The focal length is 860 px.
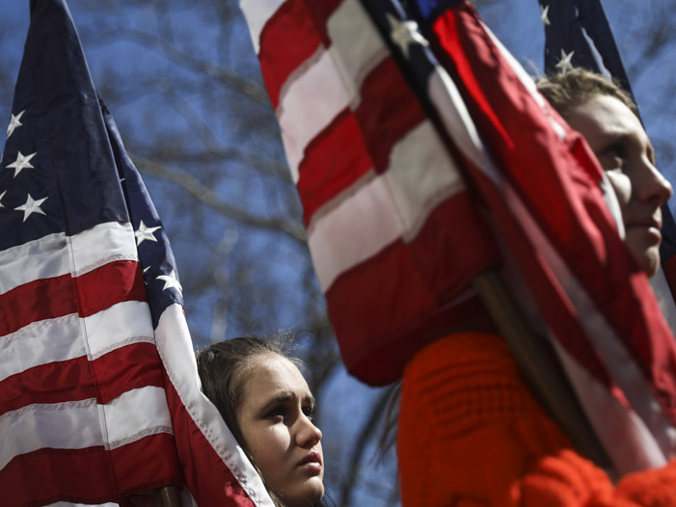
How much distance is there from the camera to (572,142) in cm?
163

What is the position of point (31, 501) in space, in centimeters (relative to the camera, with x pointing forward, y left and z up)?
(275, 96, -78)

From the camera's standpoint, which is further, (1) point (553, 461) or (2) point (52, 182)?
(2) point (52, 182)

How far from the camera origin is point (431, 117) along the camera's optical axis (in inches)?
64.9

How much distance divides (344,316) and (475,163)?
0.40 m

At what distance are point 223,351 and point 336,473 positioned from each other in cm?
821

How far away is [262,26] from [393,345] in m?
0.91

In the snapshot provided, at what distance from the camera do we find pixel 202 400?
2.81 meters

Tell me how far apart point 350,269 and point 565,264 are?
18.1 inches

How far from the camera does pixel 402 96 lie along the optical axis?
1.64 meters

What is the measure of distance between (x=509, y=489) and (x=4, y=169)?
2678 millimetres

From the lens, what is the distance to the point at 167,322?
9.88 feet

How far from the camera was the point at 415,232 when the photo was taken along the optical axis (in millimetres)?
1598

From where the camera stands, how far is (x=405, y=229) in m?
1.63

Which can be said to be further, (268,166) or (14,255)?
(268,166)

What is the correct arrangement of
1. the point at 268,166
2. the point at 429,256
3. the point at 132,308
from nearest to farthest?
the point at 429,256, the point at 132,308, the point at 268,166

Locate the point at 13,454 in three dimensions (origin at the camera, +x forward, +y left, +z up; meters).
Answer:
(2.86, 1.05, -0.66)

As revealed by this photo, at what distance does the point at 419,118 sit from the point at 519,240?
327mm

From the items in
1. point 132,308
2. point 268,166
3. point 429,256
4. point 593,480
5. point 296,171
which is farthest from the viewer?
point 268,166

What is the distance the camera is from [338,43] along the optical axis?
1.75 m

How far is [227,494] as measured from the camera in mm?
2613

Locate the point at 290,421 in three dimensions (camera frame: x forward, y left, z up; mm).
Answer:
(3152, 171, -616)
